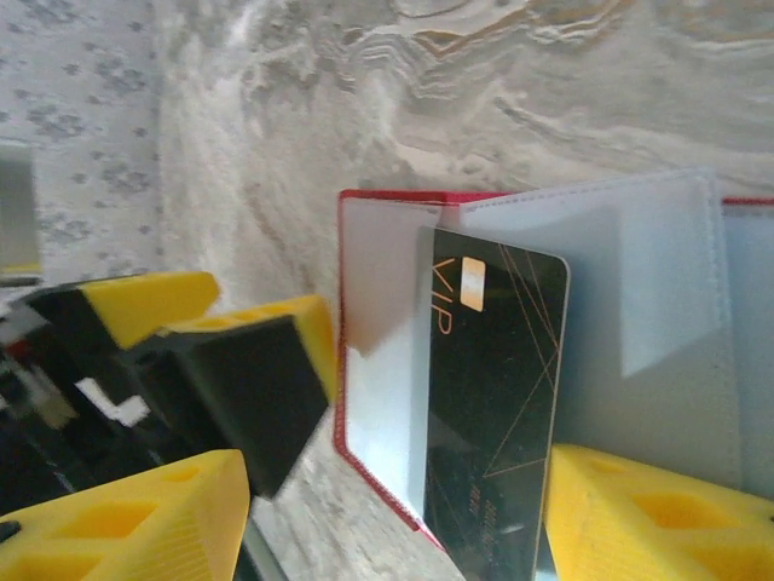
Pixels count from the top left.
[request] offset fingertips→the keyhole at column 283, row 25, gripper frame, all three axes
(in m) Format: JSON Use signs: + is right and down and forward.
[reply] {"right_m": null, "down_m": null, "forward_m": null}
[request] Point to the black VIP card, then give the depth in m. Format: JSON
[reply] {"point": [496, 400], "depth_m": 0.104}
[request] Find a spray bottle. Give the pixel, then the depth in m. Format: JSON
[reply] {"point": null, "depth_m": null}
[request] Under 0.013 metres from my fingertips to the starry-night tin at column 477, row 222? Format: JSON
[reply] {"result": null}
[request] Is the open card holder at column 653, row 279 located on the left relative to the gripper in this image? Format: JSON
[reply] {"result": false}
